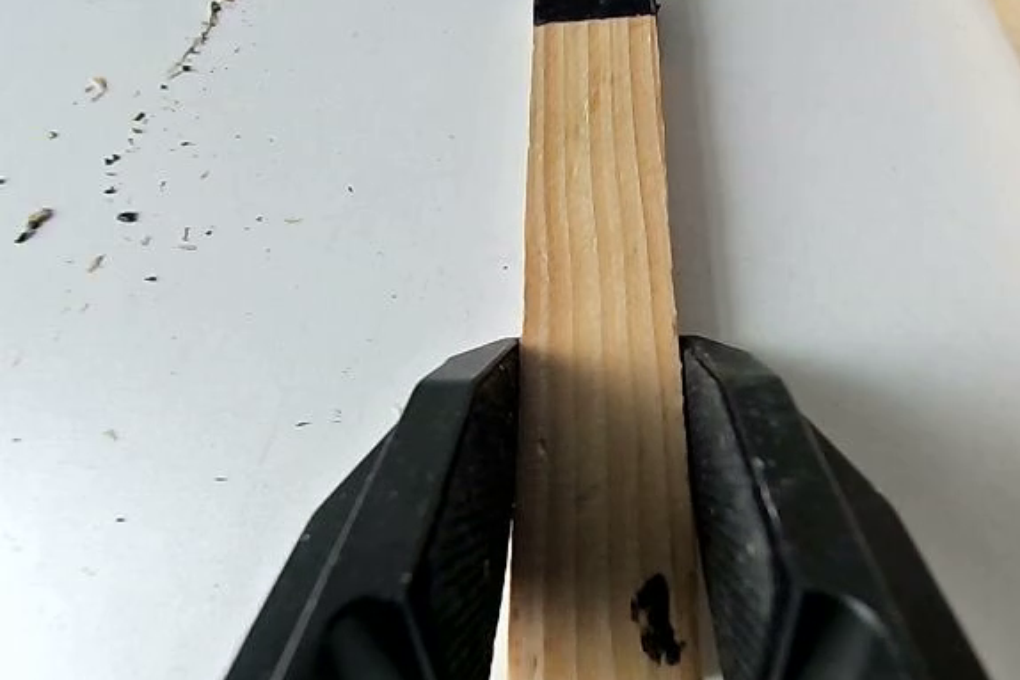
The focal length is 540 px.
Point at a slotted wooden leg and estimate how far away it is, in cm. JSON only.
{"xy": [601, 597], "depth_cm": 7.9}
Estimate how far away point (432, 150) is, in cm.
12.9
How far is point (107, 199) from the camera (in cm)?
13.0
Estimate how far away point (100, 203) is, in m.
0.130
